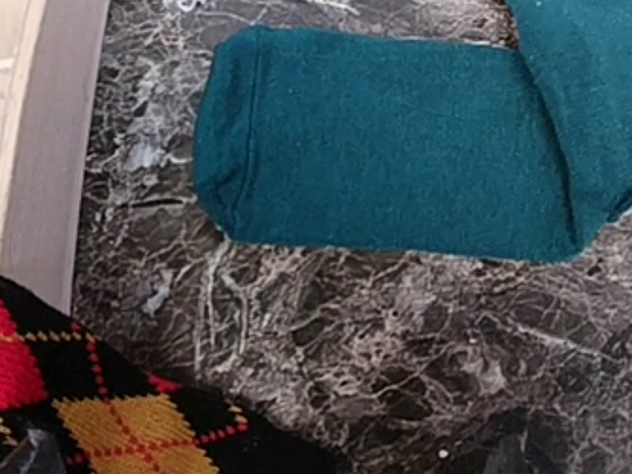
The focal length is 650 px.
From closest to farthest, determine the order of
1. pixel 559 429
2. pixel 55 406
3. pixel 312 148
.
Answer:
pixel 55 406
pixel 559 429
pixel 312 148

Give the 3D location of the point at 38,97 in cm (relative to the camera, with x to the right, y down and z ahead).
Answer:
(-8.0, -4.1, 17.4)

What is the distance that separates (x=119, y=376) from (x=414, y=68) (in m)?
0.143

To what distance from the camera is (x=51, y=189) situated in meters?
0.185

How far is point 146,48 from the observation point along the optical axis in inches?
9.15

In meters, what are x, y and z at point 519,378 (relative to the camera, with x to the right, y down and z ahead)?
(0.064, 0.044, 0.193)

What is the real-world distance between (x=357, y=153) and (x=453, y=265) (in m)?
0.048

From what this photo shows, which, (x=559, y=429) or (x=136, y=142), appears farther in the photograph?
(x=136, y=142)

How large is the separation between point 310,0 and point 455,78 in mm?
64

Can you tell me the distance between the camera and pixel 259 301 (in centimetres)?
20.1

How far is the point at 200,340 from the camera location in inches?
7.73

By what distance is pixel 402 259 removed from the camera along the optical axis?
0.205 metres

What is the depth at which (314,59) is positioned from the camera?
221 mm

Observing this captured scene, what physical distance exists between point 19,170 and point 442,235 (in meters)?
0.128

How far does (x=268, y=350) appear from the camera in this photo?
7.71 inches

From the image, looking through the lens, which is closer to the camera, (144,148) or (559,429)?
(559,429)

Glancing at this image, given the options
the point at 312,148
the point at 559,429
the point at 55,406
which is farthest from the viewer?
the point at 312,148

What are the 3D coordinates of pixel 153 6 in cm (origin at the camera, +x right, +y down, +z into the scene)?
(-6.3, -9.1, 23.9)

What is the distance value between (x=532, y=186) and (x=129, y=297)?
13.6cm

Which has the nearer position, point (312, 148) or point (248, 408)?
point (248, 408)

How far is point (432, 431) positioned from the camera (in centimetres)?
18.8

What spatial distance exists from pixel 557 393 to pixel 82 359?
142mm

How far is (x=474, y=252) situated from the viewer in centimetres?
20.2
